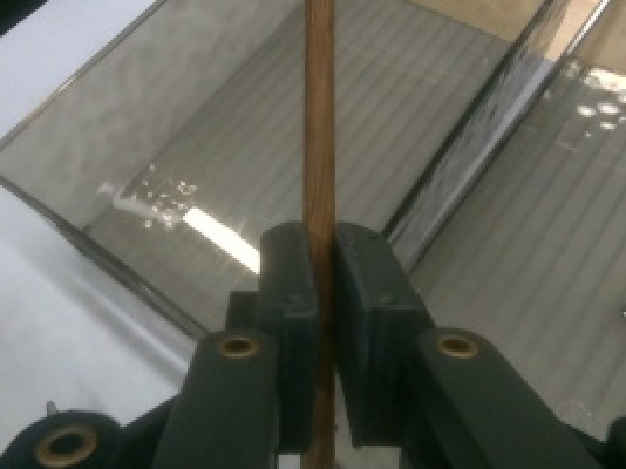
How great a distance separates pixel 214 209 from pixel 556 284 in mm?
168

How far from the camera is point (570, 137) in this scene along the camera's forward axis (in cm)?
27.4

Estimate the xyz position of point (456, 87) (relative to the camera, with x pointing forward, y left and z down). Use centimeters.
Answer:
(29.3, -8.0, -8.3)

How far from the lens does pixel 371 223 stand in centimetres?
25.8

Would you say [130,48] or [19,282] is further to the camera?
[19,282]

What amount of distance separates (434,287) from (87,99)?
0.598 ft

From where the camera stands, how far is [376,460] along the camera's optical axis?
21.0 centimetres

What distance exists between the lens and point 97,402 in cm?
22.7

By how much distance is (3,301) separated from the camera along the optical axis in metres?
0.252

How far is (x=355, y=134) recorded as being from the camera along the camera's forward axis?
0.928 ft

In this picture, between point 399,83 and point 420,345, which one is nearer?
point 420,345

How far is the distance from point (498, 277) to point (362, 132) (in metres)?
0.104

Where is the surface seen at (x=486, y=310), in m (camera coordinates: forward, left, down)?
(0.235, -0.077, 0.034)

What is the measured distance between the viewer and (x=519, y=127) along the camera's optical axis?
0.907ft

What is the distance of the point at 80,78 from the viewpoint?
218 mm

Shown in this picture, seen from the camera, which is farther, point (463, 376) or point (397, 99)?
point (397, 99)

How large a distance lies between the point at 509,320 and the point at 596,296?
0.132 ft
